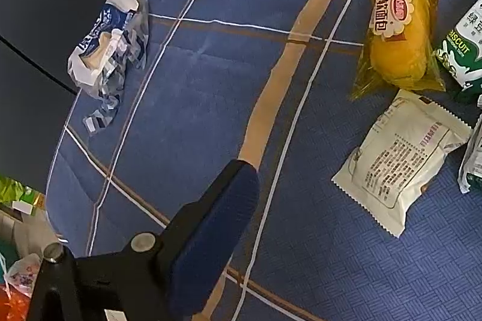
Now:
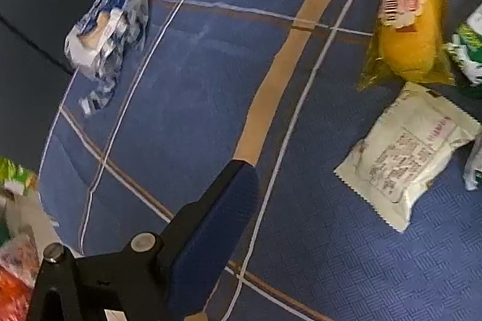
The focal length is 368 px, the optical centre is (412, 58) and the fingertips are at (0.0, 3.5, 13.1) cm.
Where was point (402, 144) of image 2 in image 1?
[395, 151]
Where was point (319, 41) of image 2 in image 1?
[313, 54]
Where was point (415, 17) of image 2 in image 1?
[403, 26]
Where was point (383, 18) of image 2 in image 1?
[374, 28]
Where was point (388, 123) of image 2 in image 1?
[382, 130]
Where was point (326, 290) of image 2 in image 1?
[329, 295]
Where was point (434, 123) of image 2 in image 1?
[426, 129]
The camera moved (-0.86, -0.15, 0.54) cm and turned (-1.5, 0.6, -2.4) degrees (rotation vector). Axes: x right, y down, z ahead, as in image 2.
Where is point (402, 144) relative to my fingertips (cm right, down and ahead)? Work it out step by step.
Same point in image 1: (395, 151)
Lens distortion: small
With the camera's turn undone = (395, 151) rotated by (1.5, -0.6, 2.4) degrees = (388, 140)
Parallax in x = 388 - 402 = -14 px
Pixels from centre = 388 - 412 = -24 px
Depth = (focal length * move right - pixels from centre * move ahead) / parallax = (368 * (-0.86) - (-24) * 0.54) / (-14) = (-316.48 - (-12.96)) / (-14) = -303.52 / (-14) = 21.7 cm
Right of the camera = (x - centre x) * depth / focal length = (402 - 412) * 21.7 / 368 = -0.6 cm
Down from the camera = (y - centre y) * depth / focal length = (144 - 58) * 21.7 / 368 = 5.1 cm
Offset = (right, down, depth) - fingertips = (-0.6, 5.1, 21.7) - (0.0, 3.5, 13.1) = (-0.6, 1.6, 8.6) cm
Between the fingers? no
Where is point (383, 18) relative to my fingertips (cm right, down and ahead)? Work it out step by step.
Same point in image 1: (374, 28)
Lens distortion: small
With the camera's turn undone = (374, 28) rotated by (1.5, -0.6, 2.4) degrees = (371, 17)
Parallax in x = 371 - 383 = -12 px
Pixels from centre = 371 - 412 = -41 px
Depth = (focal length * move right - pixels from centre * move ahead) / parallax = (368 * (-0.86) - (-41) * 0.54) / (-12) = (-316.48 - (-22.14)) / (-12) = -294.34 / (-12) = 24.5 cm
Right of the camera = (x - centre x) * depth / focal length = (383 - 412) * 24.5 / 368 = -1.9 cm
Down from the camera = (y - centre y) * depth / focal length = (18 - 58) * 24.5 / 368 = -2.7 cm
Offset = (right, down, depth) - fingertips = (-1.9, -2.7, 24.5) - (0.0, 3.5, 13.1) = (-1.9, -6.2, 11.4) cm
Between the fingers? no
